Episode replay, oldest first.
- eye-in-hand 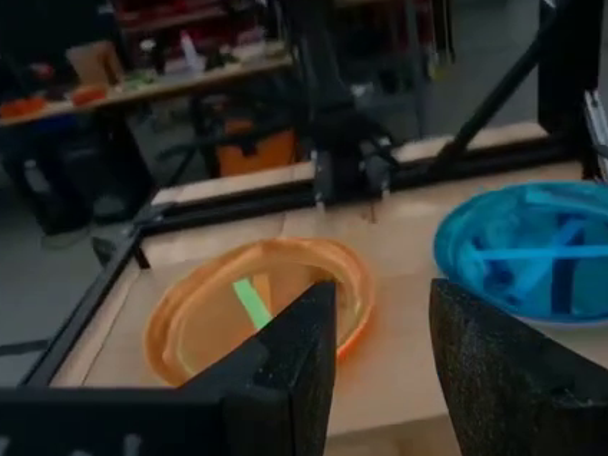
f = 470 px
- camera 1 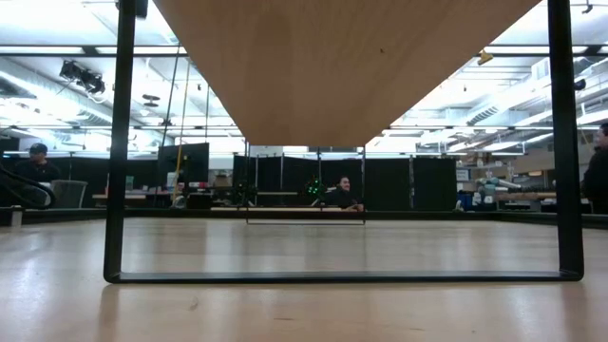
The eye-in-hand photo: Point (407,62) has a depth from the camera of 3.17 metres.
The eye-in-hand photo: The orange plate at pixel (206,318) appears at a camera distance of 0.34 metres.
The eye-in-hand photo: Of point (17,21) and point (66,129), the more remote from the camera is point (17,21).
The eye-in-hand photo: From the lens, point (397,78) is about 3.22 metres away.
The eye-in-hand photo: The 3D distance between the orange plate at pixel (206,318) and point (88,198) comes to 3.23 metres.
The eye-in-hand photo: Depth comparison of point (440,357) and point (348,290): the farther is point (348,290).
